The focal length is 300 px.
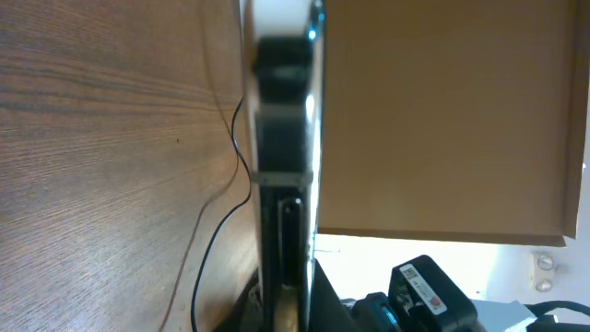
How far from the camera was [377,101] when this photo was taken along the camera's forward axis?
2.855 feet

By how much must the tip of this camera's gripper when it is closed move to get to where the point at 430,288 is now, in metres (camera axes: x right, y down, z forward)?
(0.074, 0.032, 0.066)

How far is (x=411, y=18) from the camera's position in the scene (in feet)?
2.721

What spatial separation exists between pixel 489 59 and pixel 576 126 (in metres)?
0.287

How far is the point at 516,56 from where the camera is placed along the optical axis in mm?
790

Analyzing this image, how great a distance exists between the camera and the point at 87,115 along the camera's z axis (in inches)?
8.63

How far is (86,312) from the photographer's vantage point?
0.213m

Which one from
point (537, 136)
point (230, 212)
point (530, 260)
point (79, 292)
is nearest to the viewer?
point (79, 292)

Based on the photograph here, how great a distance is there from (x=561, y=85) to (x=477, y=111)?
21.1cm

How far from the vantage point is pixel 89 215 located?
21.9 cm

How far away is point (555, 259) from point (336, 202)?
6.716ft

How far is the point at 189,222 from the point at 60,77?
0.654 ft

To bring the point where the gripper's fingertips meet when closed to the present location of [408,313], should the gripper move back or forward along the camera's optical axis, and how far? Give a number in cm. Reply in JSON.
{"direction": "forward", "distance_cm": 8.8}

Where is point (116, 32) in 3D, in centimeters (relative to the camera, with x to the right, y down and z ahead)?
(-15.1, -11.3, 25.0)

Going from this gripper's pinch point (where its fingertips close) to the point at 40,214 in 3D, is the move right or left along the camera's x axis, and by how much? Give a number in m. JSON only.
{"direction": "left", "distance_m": 0.158}

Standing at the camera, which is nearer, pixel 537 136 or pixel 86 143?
pixel 86 143

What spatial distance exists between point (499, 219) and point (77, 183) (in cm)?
98.7

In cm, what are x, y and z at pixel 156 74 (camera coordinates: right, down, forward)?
(-14.0, -9.3, 29.9)

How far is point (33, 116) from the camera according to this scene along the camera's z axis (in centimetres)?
18.2

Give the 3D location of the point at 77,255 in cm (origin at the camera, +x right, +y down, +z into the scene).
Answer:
(-15.3, 6.3, 20.8)

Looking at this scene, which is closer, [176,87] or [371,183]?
[176,87]

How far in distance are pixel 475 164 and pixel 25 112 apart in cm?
94.3

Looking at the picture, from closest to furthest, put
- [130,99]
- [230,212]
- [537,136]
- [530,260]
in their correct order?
[130,99], [230,212], [537,136], [530,260]

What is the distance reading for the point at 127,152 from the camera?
25.8cm

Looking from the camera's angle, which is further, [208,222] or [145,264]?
[208,222]

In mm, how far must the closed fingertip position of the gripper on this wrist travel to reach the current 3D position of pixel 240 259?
428

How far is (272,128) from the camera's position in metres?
0.049
